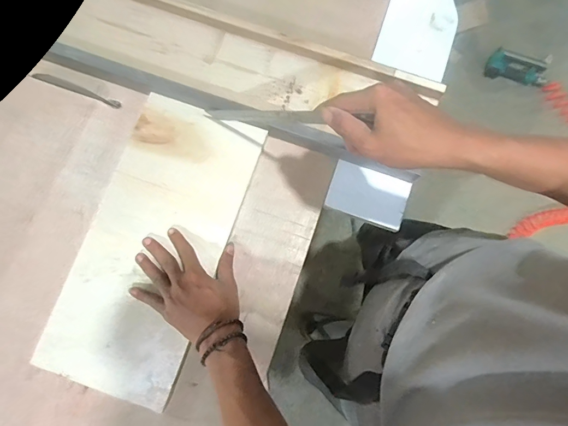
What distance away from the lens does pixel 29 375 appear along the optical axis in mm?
543

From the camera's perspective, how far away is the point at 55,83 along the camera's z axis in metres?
0.620

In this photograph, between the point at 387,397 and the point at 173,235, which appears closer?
the point at 387,397

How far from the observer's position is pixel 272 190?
0.608 metres

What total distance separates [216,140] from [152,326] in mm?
288

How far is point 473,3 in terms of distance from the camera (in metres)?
1.826

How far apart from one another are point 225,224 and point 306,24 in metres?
0.372

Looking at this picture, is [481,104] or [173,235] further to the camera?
[481,104]

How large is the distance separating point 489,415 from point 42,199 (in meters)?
0.614

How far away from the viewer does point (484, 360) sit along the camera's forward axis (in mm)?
278

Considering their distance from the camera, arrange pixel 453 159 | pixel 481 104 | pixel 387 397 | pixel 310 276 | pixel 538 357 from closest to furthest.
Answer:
1. pixel 538 357
2. pixel 453 159
3. pixel 387 397
4. pixel 310 276
5. pixel 481 104

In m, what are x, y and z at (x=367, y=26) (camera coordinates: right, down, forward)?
(0.142, -0.318, 0.666)

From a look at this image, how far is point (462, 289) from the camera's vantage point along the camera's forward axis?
36.1 centimetres

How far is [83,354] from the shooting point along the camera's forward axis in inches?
20.85

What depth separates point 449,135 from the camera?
0.342 m

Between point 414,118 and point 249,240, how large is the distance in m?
0.315

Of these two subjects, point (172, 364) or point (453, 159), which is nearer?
point (453, 159)

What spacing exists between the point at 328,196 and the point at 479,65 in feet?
5.020

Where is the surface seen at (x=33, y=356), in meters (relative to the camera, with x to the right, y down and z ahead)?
(-0.335, 0.192, 0.522)

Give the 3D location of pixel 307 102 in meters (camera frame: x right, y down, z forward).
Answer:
(0.037, -0.175, 0.617)

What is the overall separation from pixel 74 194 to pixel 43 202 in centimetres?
4.7

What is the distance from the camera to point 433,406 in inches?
12.45

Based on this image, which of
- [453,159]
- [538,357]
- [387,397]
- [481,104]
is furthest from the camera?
[481,104]
